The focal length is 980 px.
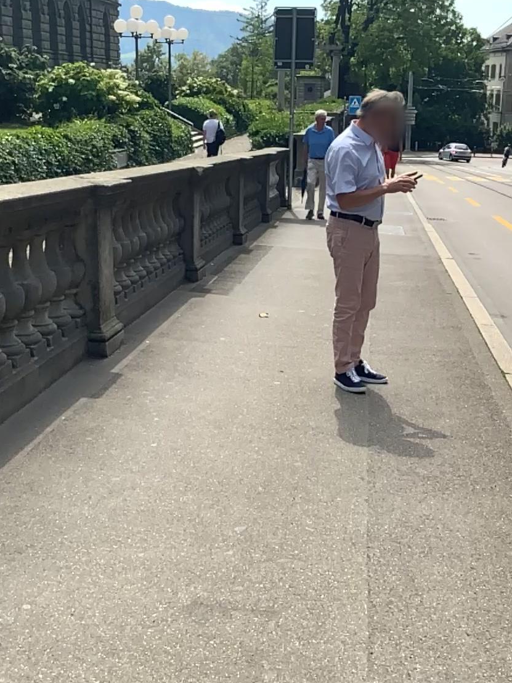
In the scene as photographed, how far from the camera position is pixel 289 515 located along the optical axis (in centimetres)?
373

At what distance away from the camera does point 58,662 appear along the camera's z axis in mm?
2640

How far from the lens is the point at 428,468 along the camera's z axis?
4295 millimetres

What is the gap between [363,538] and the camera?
11.7 feet

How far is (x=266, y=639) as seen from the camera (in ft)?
9.28

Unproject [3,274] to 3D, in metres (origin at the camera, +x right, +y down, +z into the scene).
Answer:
(-1.19, -0.32, 4.67)

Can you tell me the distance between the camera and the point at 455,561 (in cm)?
339

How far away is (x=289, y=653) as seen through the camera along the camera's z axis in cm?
276

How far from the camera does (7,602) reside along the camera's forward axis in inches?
116

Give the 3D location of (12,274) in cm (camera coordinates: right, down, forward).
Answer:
(-118, -32, 478)

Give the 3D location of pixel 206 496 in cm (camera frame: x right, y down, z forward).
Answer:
(-19, 61, 386)

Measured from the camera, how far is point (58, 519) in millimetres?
3542
